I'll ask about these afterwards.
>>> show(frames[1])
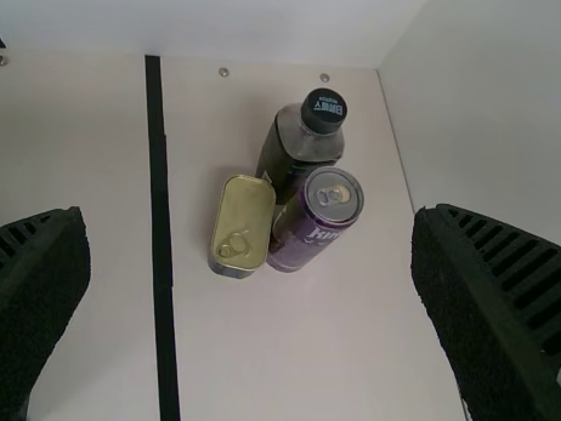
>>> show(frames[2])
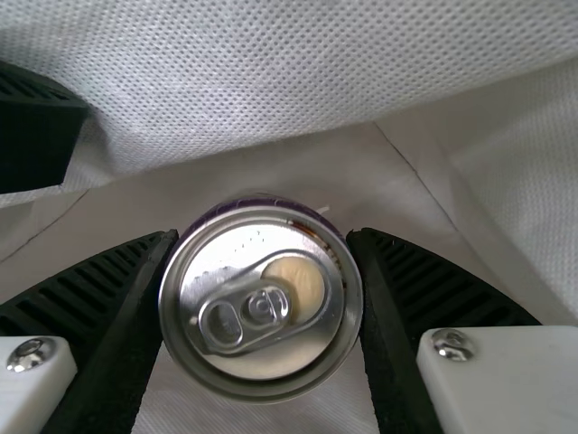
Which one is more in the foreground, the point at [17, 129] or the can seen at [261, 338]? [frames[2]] point at [17, 129]
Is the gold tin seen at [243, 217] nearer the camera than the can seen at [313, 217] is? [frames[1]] No
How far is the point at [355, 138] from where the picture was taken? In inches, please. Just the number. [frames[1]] 24.6
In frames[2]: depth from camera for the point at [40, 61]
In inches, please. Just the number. 3.1
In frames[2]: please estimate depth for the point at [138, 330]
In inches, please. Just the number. 3.3
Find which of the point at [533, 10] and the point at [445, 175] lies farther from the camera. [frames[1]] point at [445, 175]
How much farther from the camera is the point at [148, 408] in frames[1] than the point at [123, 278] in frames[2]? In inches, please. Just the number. 13.9
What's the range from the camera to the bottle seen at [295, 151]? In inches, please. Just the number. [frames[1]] 17.7
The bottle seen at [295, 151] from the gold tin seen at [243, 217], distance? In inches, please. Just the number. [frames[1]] 3.6
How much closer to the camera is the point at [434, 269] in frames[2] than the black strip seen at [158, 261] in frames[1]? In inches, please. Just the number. 16.0
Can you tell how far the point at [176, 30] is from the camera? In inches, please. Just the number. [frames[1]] 22.0
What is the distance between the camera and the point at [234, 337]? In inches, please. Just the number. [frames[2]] 3.7
